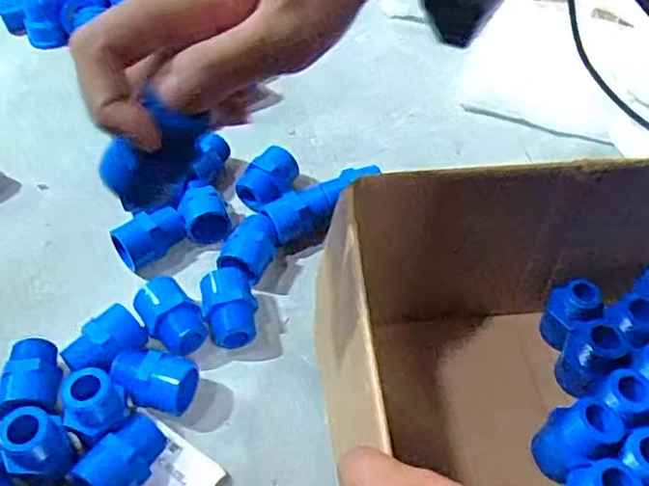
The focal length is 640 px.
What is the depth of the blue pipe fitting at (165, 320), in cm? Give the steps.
Edge pixels: (142, 287), (199, 348)
Real size ≈ 5.1 cm
Size in pixels = √((199 − 142)² + (348 − 287)²) = 83 px
Distance from the camera = focal length × real size / size in pixels = 640 × 5.1 / 83 = 39.3 cm
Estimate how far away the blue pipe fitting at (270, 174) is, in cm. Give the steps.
Edge pixels: (240, 199), (293, 157)
Real size ≈ 5.1 cm
Size in pixels = √((293 − 240)² + (199 − 157)²) = 68 px
Distance from the camera = focal length × real size / size in pixels = 640 × 5.1 / 68 = 48.0 cm
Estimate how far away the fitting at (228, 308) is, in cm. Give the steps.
Edge pixels: (228, 267), (228, 349)
Real size ≈ 5.2 cm
Size in pixels = 349 − 267 = 82 px
Distance from the camera = focal length × real size / size in pixels = 640 × 5.2 / 82 = 40.6 cm
